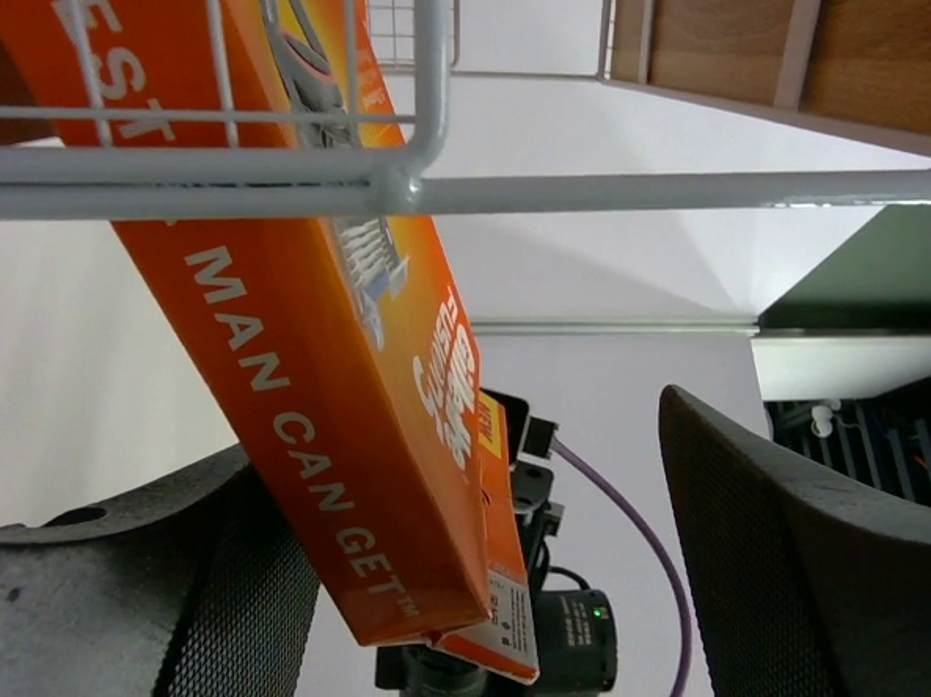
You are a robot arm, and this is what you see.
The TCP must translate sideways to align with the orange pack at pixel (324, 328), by 0.8 in to the left.
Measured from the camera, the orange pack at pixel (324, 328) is 3.1 in away.
